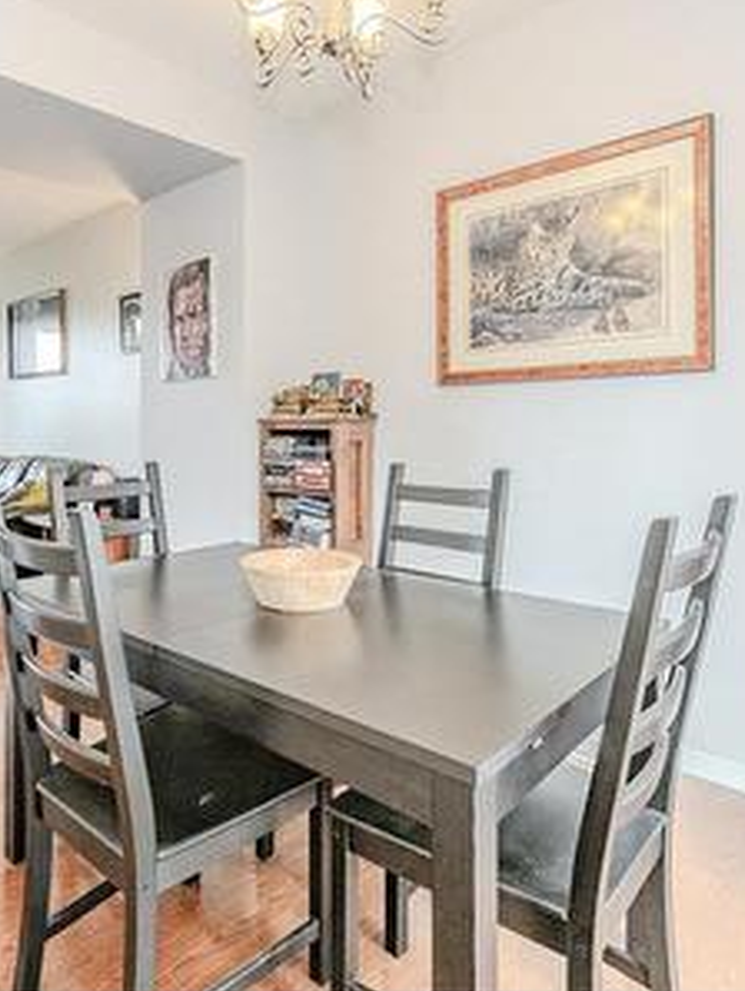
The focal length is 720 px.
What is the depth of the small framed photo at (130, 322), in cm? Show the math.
Endpoints: (130, 291), (131, 355)
Physical size ≈ 40.8 cm
Size in the image = sqrt((131 - 130)^2 + (355 - 291)^2) = 64 px
Depth = focal length * physical size / size in the image = 720 * 40.8 / 64 = 459.0 cm
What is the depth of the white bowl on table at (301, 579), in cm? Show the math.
Endpoints: (240, 567), (363, 567)
Physical size ≈ 25.1 cm
Size in the image = 363 - 240 = 123 px
Depth = focal length * physical size / size in the image = 720 * 25.1 / 123 = 146.9 cm
